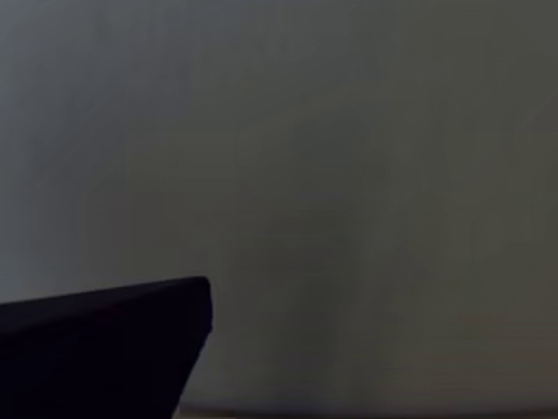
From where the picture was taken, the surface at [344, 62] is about 0.45m away.
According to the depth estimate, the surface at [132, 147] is 0.53m from the camera.
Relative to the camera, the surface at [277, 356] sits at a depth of 0.60m.
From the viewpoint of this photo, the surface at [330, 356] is 0.59m away.
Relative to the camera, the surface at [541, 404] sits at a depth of 0.57m.
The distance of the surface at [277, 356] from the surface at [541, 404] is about 0.28m.
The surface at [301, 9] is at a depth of 0.44m.
